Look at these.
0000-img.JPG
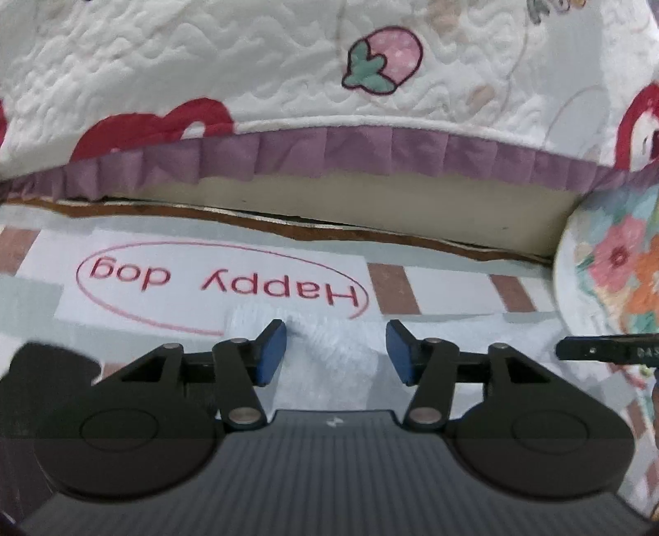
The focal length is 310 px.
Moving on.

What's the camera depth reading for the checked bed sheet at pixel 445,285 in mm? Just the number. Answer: 341
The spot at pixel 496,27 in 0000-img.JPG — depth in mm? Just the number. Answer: 178
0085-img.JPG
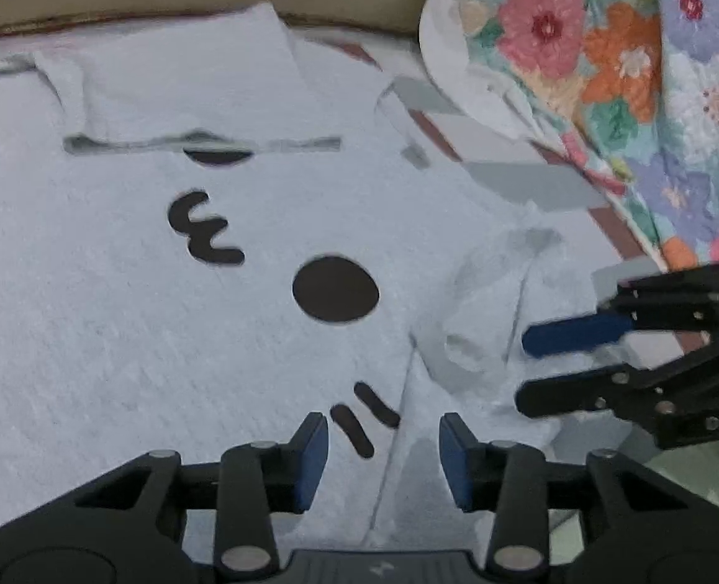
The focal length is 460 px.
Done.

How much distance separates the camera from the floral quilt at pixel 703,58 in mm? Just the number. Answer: 400
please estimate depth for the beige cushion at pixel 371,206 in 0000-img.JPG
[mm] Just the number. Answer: 329
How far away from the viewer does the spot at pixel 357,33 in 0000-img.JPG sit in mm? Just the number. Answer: 202
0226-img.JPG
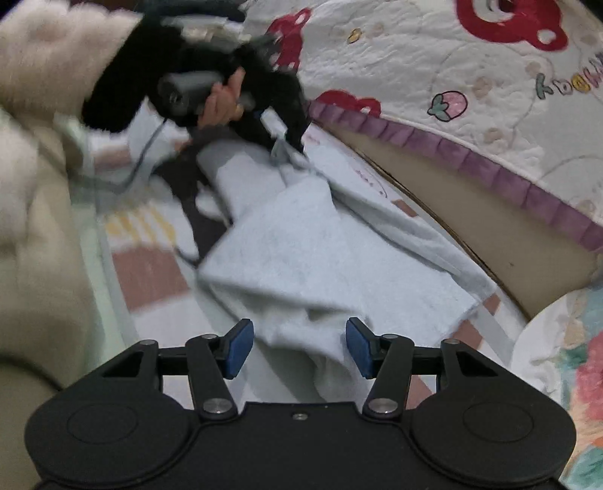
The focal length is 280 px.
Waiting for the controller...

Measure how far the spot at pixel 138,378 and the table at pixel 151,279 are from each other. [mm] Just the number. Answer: 160
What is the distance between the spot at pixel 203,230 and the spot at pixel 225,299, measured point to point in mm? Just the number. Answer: 89
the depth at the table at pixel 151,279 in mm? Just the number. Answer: 201
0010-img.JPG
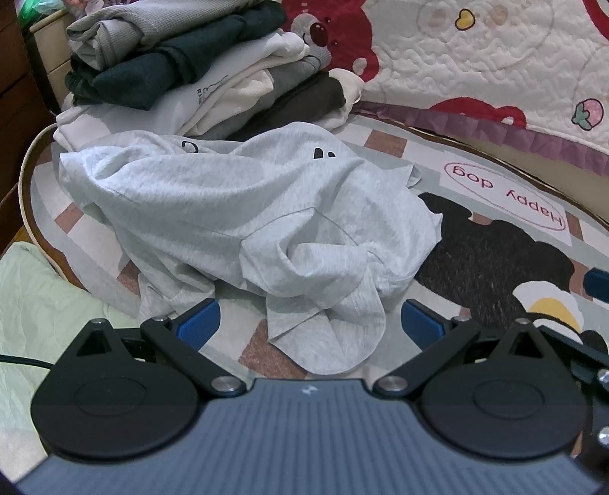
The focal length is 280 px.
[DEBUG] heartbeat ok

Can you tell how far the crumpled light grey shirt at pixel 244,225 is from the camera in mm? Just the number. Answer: 260
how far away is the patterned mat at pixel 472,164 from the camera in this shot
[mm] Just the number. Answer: 436
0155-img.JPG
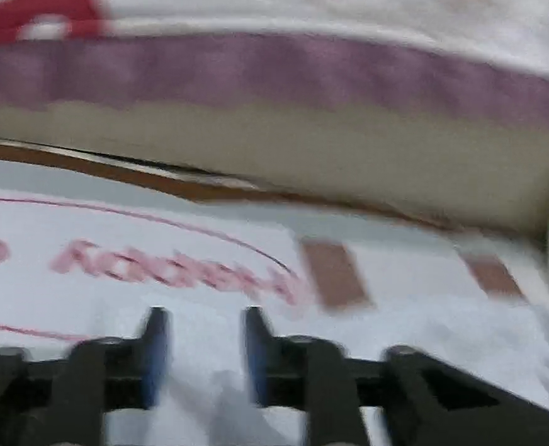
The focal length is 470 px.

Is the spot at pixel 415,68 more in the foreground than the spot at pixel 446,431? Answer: no
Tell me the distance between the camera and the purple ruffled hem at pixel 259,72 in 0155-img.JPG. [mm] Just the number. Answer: 284
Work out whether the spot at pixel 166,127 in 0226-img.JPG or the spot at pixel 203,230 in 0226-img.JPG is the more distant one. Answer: spot at pixel 166,127 in 0226-img.JPG
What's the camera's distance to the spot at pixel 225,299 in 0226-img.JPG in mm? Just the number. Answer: 202
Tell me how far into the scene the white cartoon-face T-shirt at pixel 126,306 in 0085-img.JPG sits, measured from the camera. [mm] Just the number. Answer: 196
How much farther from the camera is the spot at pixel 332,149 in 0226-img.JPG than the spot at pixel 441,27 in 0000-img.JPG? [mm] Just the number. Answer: 311
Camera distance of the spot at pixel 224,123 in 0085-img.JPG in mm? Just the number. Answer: 285
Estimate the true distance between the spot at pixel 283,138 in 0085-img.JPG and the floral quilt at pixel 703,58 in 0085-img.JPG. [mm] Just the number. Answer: 518
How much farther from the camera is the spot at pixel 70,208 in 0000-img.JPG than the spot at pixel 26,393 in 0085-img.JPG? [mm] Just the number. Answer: 91
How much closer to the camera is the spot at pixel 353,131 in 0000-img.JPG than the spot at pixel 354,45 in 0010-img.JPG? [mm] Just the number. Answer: 218
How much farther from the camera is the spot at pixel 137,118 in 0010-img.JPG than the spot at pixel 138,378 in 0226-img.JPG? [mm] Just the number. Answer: 195
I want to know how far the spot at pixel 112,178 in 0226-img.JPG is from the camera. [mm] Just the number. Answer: 267
